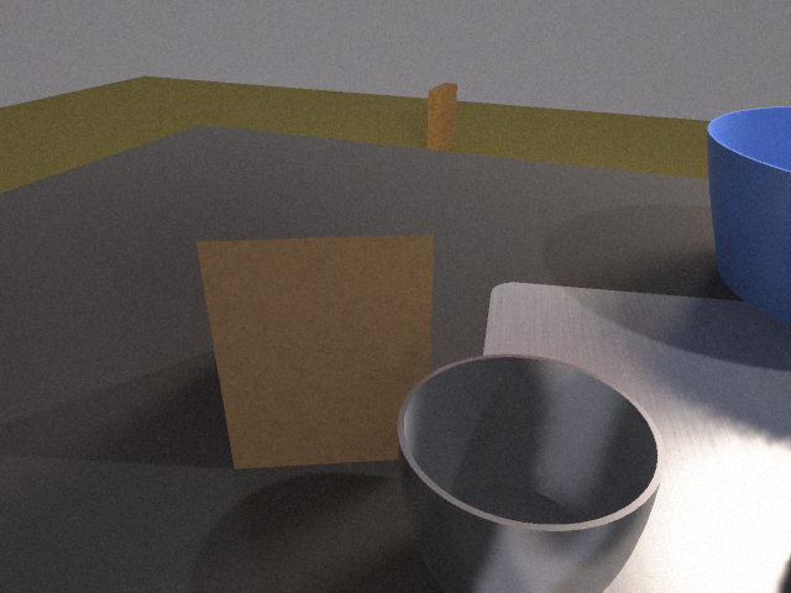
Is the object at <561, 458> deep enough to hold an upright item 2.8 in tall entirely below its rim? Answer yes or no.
no
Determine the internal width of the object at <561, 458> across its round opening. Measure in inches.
2.7 in
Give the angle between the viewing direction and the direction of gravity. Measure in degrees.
61 degrees
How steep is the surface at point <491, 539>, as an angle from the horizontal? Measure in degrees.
89 degrees
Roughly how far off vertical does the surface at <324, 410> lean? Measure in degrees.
0 degrees
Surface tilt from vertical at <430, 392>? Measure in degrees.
1 degree
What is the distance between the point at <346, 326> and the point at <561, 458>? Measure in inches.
3.3 in
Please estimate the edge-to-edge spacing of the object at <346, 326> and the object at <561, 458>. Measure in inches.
0.7 in
